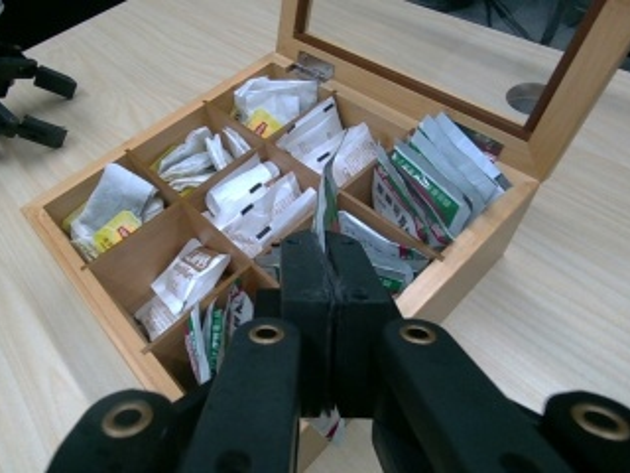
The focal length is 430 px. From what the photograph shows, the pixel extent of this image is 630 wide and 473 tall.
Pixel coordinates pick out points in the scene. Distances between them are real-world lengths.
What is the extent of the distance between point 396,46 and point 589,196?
0.603 feet

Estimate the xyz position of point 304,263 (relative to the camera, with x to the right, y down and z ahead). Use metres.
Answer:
(-0.002, 0.006, 0.092)

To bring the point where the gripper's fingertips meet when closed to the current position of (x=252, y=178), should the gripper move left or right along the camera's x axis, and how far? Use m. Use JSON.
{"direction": "left", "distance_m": 0.041}

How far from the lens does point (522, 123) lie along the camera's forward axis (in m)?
0.255

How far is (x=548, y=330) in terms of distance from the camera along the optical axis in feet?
0.911

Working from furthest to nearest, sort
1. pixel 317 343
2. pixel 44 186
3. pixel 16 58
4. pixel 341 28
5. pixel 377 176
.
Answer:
pixel 16 58 → pixel 44 186 → pixel 341 28 → pixel 377 176 → pixel 317 343

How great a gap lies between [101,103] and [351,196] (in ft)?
1.146

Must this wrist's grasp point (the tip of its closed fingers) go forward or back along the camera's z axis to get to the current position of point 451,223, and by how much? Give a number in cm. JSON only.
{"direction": "forward", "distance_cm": 12.8}

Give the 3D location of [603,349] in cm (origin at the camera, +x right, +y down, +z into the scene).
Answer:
(17.1, 6.8, 26.9)

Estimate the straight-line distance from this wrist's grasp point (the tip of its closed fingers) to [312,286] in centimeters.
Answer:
3.0

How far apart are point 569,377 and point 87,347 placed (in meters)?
0.307

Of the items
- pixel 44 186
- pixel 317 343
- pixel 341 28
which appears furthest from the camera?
pixel 44 186

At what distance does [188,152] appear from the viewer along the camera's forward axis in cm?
31.2

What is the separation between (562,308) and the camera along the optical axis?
0.939 ft

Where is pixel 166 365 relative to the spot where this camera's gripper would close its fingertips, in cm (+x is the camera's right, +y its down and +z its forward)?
(-7.8, 6.2, 10.8)

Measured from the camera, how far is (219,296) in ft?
0.725

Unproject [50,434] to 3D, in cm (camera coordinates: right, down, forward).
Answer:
(-16.5, 12.4, 25.2)

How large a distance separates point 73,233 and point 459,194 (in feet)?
0.807

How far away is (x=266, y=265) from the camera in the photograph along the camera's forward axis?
0.234 meters

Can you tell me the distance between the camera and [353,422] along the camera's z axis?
0.820 ft

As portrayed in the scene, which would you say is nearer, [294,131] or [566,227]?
[294,131]

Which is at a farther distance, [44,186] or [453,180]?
[44,186]

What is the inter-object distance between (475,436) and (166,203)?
0.265 meters

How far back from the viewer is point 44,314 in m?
0.302

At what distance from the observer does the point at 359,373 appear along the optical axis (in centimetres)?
8.0

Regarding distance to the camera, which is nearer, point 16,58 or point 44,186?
point 44,186

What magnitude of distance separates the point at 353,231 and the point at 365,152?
0.263 ft
